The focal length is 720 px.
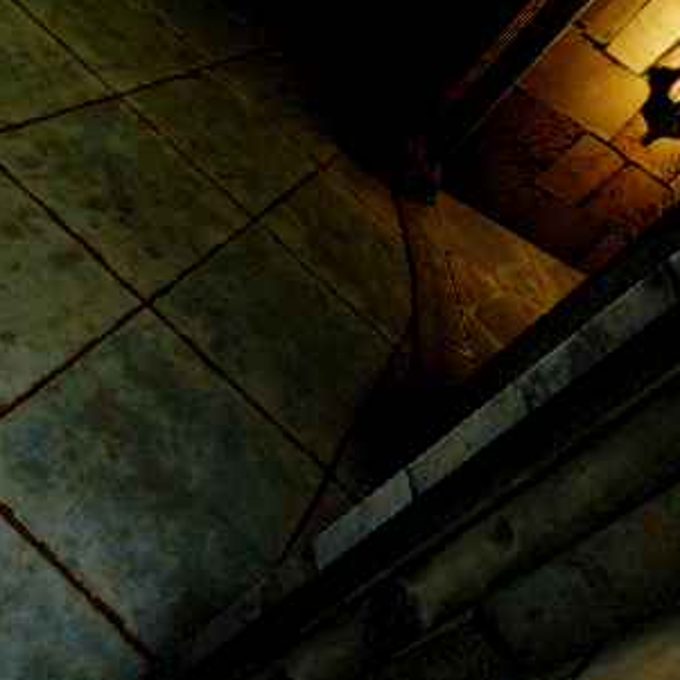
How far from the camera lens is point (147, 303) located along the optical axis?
3.30 m

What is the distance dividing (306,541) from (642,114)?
464 cm

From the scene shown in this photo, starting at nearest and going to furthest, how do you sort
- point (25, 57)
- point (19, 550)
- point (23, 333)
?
1. point (19, 550)
2. point (23, 333)
3. point (25, 57)

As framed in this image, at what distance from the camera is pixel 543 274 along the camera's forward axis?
21.4 feet

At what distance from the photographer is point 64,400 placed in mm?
2768

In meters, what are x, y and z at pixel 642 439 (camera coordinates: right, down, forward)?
(0.47, 0.14, 1.19)

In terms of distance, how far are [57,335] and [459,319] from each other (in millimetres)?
2947

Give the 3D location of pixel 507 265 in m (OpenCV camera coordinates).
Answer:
(1.42, -0.67, 6.16)

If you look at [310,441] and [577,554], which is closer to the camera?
[577,554]

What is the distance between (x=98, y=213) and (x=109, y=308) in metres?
0.58

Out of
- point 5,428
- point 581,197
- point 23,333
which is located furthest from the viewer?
point 581,197

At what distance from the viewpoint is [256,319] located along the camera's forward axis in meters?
3.70

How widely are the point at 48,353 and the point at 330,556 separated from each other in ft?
5.13

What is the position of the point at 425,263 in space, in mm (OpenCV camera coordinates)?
(606, -574, 5100)

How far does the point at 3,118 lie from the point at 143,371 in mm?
1521

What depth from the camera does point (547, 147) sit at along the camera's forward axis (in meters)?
6.03

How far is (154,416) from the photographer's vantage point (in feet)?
9.79

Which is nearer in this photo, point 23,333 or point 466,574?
point 466,574

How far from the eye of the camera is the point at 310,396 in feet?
11.9

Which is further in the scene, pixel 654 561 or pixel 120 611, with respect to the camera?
pixel 120 611

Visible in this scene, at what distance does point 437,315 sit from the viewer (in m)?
4.95

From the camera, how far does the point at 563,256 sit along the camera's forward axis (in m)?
6.94

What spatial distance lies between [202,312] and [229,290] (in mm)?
267
